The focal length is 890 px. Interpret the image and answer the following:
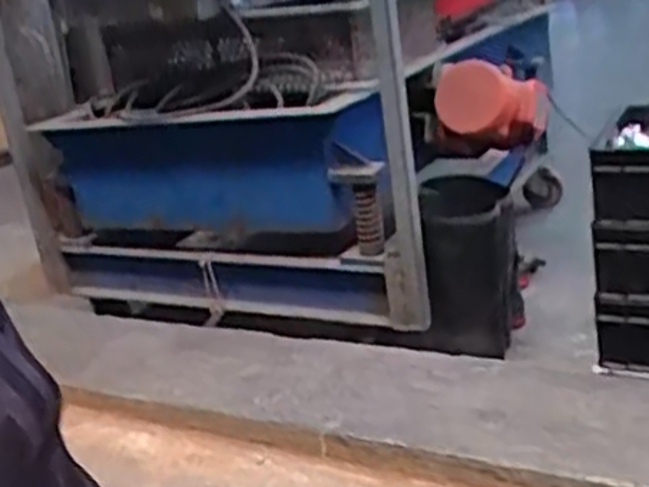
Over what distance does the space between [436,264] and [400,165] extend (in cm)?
17.9

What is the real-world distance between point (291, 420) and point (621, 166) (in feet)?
1.634

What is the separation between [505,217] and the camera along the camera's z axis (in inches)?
52.21

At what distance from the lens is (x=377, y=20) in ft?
4.280

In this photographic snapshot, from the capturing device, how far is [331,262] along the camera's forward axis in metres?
1.434

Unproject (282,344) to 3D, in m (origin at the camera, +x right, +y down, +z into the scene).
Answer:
(-0.058, 0.142, 1.255)

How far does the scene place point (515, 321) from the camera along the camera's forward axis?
152.6cm

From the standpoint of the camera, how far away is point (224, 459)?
1.094 metres

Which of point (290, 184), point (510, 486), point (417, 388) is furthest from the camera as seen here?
point (290, 184)

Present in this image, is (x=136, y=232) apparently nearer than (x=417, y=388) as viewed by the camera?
No

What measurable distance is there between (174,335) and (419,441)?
19.69 inches

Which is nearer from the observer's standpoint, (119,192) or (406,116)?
(406,116)

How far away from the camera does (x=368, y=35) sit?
1339mm

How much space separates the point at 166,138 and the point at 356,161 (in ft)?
1.296

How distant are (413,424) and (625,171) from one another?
38.7 centimetres

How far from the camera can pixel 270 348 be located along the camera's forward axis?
4.027 ft

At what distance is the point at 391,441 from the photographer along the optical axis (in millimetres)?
1014

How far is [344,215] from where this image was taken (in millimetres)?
1392

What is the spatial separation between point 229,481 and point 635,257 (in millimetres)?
583

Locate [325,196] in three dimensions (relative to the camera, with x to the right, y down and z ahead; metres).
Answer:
(0.002, -0.073, 1.392)

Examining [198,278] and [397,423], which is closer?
[397,423]

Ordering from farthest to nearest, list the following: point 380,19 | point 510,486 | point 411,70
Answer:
point 411,70 > point 380,19 > point 510,486

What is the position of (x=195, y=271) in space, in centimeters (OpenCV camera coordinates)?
(-22.8, 4.9, 157.7)
